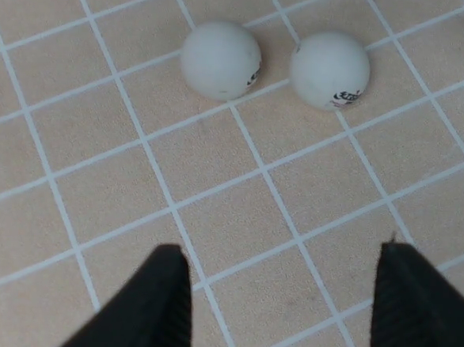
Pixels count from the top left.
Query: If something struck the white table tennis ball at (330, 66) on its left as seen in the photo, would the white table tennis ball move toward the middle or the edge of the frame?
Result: the edge
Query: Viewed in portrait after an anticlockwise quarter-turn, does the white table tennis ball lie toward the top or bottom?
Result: top
